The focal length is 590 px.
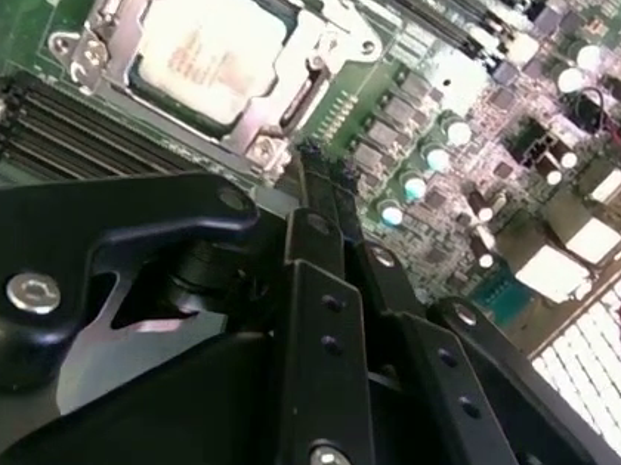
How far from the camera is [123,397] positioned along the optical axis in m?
0.067

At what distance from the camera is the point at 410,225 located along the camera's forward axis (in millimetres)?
245

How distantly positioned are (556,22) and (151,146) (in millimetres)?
151

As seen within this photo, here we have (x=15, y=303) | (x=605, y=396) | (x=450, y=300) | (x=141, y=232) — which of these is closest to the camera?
(x=15, y=303)

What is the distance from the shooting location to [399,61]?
210 mm

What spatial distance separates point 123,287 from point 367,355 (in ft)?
0.146

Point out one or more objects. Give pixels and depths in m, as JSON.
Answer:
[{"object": "cpu cover", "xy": [302, 96], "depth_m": 0.213}]

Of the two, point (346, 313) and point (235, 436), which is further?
point (346, 313)

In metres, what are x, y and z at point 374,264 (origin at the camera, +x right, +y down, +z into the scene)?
(0.013, 0.007, 0.120)

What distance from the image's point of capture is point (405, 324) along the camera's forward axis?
0.328 feet

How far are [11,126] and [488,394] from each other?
7.49 inches

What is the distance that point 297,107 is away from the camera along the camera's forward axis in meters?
0.215

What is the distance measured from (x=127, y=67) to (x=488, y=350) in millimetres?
155

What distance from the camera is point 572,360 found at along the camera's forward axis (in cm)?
21.9

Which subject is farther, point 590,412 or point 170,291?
point 590,412

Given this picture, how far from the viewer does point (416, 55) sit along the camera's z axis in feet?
0.687

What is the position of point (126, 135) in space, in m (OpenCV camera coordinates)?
(-0.070, -0.037, 0.218)

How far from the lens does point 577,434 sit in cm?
9.7
